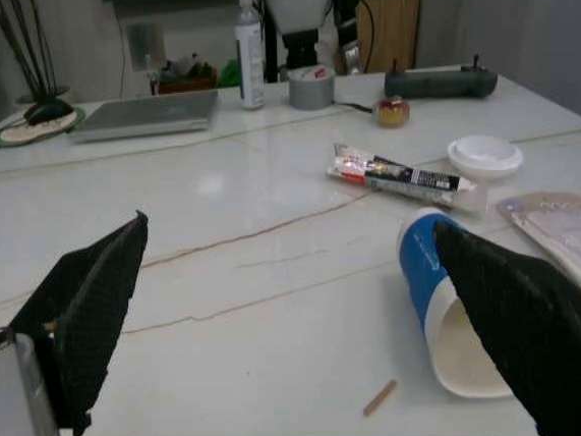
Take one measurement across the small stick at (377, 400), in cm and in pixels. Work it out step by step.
True span ≈ 3.5 cm
Opposite edges: (364, 414), (396, 381)
Span in the image = sqrt((396 - 364)^2 + (414 - 381)^2) = 46 px
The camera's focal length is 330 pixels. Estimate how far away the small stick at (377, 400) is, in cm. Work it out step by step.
Depth = focal length * true span / span in the image = 330 * 3.5 / 46 = 25.1 cm
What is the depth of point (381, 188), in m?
0.463
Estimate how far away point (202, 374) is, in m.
0.286
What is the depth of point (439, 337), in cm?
24.2
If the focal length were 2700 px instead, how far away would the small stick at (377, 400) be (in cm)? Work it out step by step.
Depth = focal length * true span / span in the image = 2700 * 3.5 / 46 = 205.4 cm
